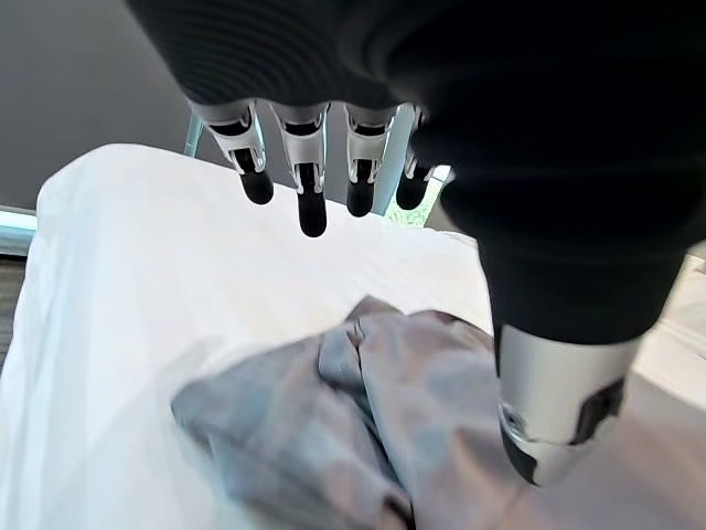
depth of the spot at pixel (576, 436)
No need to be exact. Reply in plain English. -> 0.08 m or so.
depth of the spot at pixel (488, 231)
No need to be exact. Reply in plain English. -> 0.06 m or so.
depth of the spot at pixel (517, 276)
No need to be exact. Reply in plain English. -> 0.07 m or so.
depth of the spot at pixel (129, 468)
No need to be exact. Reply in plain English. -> 0.17 m or so.
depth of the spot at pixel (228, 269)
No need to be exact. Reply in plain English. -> 0.35 m or so.
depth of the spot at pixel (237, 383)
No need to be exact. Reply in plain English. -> 0.21 m or so.
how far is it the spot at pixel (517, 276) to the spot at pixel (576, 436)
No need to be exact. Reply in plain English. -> ~0.05 m
